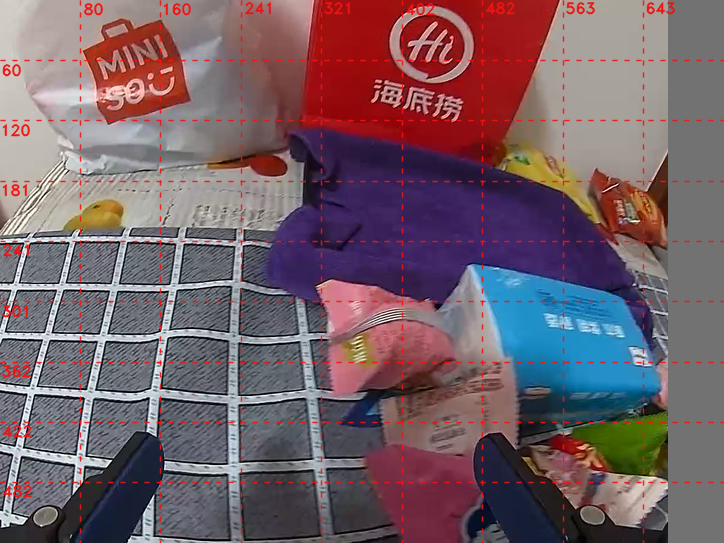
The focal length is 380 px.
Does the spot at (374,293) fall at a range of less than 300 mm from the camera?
yes
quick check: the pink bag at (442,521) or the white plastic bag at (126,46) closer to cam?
For the pink bag at (442,521) versus the white plastic bag at (126,46), closer to the camera is the pink bag.
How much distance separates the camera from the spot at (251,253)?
The distance from the camera to the spot at (251,253) is 259 mm.
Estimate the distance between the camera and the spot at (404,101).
The camera sees the spot at (404,101) at a depth of 359 mm.
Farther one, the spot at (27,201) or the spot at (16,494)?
Comparing the spot at (16,494) and the spot at (27,201), the more distant object is the spot at (27,201).
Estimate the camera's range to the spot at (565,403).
The range from the camera to the spot at (565,403) is 174 mm.
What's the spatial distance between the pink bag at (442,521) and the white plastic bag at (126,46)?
The 3D distance between the pink bag at (442,521) and the white plastic bag at (126,46) comes to 388 mm.
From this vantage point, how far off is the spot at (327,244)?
The distance between the lens and the spot at (327,244) is 259 mm.
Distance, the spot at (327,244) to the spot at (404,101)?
The estimated distance from the spot at (404,101) to the spot at (327,244) is 204 mm.
